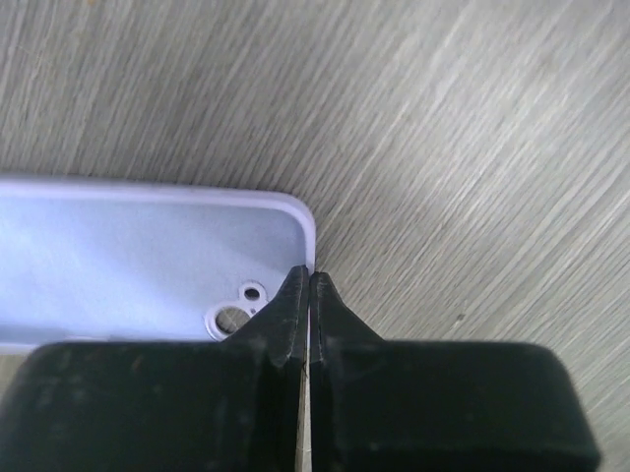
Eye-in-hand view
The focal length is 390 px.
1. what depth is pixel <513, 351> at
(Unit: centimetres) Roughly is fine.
The camera is 3 cm from pixel <513, 351>.
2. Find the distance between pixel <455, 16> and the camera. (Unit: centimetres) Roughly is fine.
The camera is 13 cm from pixel <455, 16>.
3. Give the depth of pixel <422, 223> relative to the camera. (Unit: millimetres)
I'd say 152 mm.
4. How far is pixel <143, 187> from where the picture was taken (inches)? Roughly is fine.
About 6 in from the camera.
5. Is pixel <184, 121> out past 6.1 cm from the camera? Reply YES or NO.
YES
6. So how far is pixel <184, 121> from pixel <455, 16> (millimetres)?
They're about 100 mm apart.
